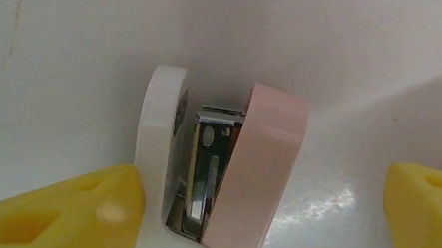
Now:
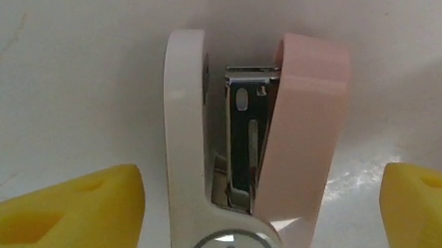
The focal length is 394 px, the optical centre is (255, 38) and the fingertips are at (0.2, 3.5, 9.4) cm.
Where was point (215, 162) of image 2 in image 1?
[178, 188]
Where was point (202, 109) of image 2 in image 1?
[170, 140]
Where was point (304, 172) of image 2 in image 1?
[250, 207]
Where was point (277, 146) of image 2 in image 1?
[231, 184]
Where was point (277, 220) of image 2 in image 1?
out of view
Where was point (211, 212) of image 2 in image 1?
[163, 235]
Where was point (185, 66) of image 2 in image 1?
[162, 99]
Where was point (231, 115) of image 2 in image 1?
[198, 149]
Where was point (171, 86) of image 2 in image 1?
[146, 116]
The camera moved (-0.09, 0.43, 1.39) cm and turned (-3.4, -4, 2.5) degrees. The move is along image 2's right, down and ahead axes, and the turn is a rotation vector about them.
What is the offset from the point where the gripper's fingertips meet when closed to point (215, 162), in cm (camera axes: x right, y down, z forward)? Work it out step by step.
Same point in image 1: (178, 188)
Lens distortion: small
With the camera's turn undone = (178, 188) rotated by (3.4, 4, -2.5) degrees = (213, 163)
Parallax in x = 213 - 215 = -2 px, too small to triangulate
Depth by eye ≈ 9.2 cm
Right of the camera = (x - centre x) · depth / focal length = (215 - 255) · 9.2 / 394 = -0.9 cm
Down from the camera = (y - centre y) · depth / focal length = (162 - 38) · 9.2 / 394 = 2.9 cm
From the fingertips = (right, down, depth) - fingertips = (-0.9, 2.9, 9.2) - (0.2, 3.5, 9.4) = (-1.1, -0.6, -0.2) cm
Would the fingertips close on that exact spot? yes
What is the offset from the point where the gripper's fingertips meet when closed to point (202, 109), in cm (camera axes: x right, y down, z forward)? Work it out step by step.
Same point in image 1: (170, 140)
Lens distortion: small
With the camera's turn undone = (170, 140) rotated by (3.4, 4, -2.5) degrees = (203, 117)
Parallax in y = 117 - 109 = 8 px, too small to triangulate
Depth by eye ≈ 8.3 cm
Right of the camera = (x - centre x) · depth / focal length = (202 - 255) · 8.3 / 394 = -1.1 cm
Down from the camera = (y - centre y) · depth / focal length = (109 - 38) · 8.3 / 394 = 1.5 cm
From the fingertips = (right, down, depth) - fingertips = (-1.1, 1.5, 8.3) - (0.2, 3.5, 9.4) = (-1.3, -2.0, -1.1) cm
Would the fingertips close on that exact spot? no
